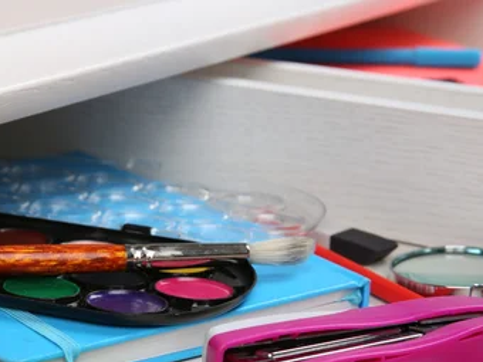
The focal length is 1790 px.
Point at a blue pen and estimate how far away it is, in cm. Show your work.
Position in the image: (378, 56)
Endpoints: (253, 56), (480, 58)
Size in pixels = √((480 − 253)² + (58 − 56)²) = 227 px
Physical size ≈ 12.0 cm
Depth = focal length × physical size ÷ size in pixels = 1790 × 12.0 ÷ 227 = 94.6 cm
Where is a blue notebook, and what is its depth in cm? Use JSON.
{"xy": [114, 345], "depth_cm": 62.7}
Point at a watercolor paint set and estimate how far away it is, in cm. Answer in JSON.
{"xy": [41, 290], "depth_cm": 65.8}
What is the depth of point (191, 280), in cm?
67.3
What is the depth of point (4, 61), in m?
0.677
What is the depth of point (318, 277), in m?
0.688
